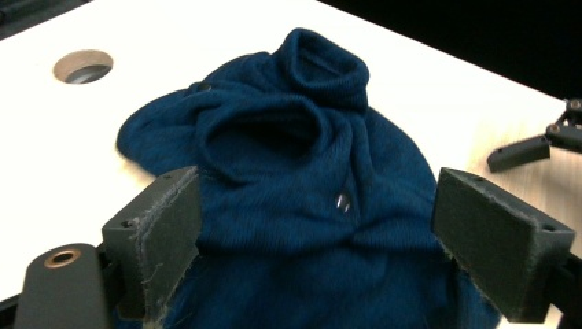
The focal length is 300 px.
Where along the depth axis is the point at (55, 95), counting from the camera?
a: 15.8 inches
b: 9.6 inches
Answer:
b
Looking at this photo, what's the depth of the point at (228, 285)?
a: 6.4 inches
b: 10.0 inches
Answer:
a
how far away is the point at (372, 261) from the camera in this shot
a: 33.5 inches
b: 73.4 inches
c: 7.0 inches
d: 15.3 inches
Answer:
c
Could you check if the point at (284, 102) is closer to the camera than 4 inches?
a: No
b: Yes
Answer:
a
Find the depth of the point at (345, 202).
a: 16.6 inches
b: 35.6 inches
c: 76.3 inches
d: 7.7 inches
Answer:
d
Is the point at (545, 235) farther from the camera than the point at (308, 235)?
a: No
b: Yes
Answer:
a
